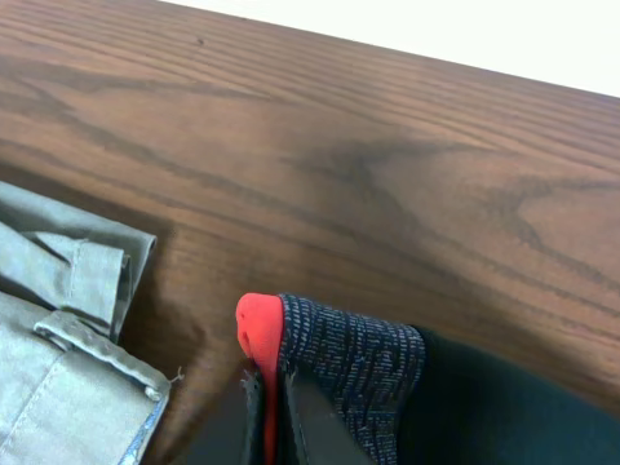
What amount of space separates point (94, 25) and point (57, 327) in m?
0.221

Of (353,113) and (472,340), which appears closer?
(472,340)

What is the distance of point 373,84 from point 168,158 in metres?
0.135

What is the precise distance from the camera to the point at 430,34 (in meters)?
0.265

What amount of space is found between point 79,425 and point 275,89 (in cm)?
20.5

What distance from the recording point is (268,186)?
0.751 ft

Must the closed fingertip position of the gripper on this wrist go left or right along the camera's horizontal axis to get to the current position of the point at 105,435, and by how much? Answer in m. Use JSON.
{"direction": "left", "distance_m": 0.058}

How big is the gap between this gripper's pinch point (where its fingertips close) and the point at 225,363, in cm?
10.2

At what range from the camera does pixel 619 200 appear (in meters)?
0.248

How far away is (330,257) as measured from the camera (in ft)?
0.708

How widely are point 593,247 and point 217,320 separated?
7.89 inches

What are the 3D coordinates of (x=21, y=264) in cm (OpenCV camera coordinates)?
(-10.9, 1.2, 14.8)

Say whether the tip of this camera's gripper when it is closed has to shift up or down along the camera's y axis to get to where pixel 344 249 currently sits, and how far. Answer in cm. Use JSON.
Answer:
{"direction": "up", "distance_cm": 2.5}

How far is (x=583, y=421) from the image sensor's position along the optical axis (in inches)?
7.24

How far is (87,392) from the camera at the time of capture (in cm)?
13.3

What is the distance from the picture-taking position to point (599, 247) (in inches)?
9.24

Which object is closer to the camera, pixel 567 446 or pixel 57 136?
pixel 567 446

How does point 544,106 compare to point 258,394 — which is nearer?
point 258,394

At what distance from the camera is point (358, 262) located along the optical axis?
0.710 feet

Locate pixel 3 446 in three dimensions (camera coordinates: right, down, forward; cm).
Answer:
(-9.9, 6.9, 12.7)

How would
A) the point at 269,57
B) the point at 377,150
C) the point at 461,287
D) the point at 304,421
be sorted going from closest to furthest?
1. the point at 304,421
2. the point at 461,287
3. the point at 377,150
4. the point at 269,57

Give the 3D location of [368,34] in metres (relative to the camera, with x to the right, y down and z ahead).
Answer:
(0.037, -0.128, 0.274)

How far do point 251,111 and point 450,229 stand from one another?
5.17 inches

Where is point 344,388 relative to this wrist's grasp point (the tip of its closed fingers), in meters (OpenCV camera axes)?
(0.017, 0.005, 0.010)

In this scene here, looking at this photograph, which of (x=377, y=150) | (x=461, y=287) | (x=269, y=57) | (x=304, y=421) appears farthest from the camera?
(x=269, y=57)

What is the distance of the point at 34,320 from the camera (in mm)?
138

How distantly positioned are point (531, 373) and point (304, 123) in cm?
17.2
